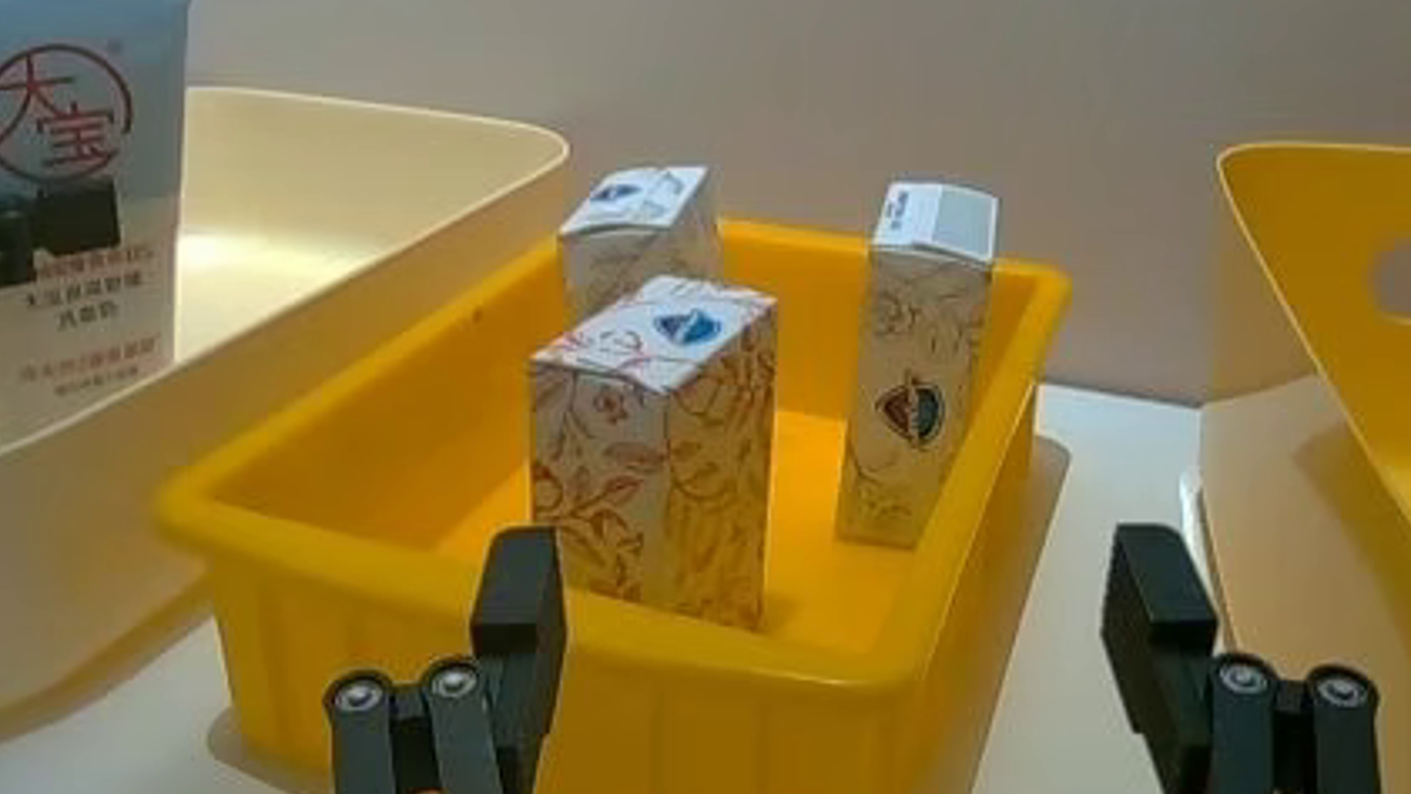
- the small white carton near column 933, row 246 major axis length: 11.2 cm
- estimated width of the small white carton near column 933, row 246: 3.3 cm
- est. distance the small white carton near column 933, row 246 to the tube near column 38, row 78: 24.2 cm
